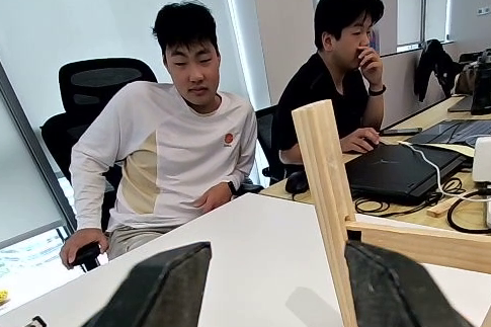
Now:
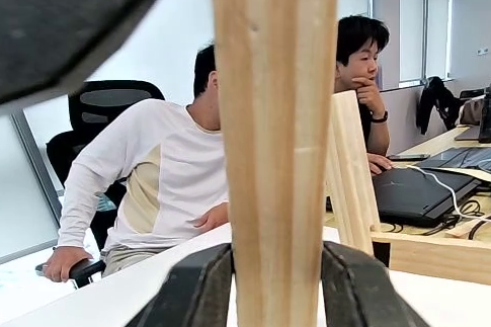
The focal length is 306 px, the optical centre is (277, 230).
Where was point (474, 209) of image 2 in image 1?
[456, 186]
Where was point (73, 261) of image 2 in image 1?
[82, 243]
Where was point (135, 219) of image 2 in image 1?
[135, 201]
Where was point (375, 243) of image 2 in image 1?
[349, 231]
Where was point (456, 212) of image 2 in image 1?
[438, 189]
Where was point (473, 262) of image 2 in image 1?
[424, 247]
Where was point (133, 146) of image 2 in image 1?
[126, 130]
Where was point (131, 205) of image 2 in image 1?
[129, 188]
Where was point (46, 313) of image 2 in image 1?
[63, 293]
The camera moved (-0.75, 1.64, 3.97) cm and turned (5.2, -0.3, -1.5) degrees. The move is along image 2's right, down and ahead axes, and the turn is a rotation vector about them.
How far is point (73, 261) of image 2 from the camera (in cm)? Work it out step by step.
Same point in image 1: (82, 243)
Lens distortion: small
Without the rotation = (82, 243) rotated by (-5.2, 0.3, 1.5) degrees = (82, 266)
Shift in x = 82 - 73 = 9 px, too small to triangulate
Estimated depth ≈ 86.1 cm
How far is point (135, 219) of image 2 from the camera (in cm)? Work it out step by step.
Same point in image 1: (135, 201)
Lens distortion: small
Without the rotation = (135, 201) rotated by (-5.2, 0.3, 1.5) degrees = (138, 225)
Shift in y = 225 - 219 = 6 px, too small to triangulate
Estimated depth ≈ 96.6 cm
